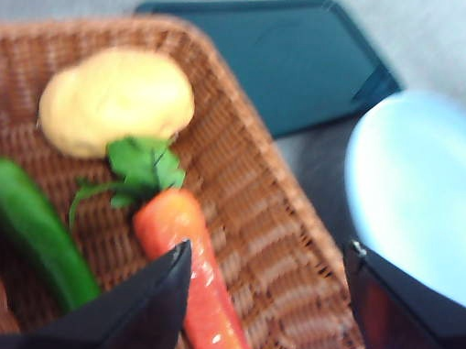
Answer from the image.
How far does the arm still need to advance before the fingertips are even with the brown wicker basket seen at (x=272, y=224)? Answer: Around 4.9in.
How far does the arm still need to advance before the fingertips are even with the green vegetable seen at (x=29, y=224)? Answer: Around 3.0in.
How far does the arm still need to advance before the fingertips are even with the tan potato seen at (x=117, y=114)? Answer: Around 4.9in.
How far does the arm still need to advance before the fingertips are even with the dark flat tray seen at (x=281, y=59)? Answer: Around 13.0in.
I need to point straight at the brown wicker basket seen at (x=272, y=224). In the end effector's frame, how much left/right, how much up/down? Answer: 0.1in to the right and 2.2in down.
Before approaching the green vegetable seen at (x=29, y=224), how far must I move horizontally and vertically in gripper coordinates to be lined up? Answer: 4.8in to the left and 1.2in down.
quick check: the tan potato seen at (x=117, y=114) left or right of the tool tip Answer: Left.
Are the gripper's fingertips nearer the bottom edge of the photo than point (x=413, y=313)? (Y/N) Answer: N.
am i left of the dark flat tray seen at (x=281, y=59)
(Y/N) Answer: Y.
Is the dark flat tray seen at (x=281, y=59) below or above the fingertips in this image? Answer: Above.
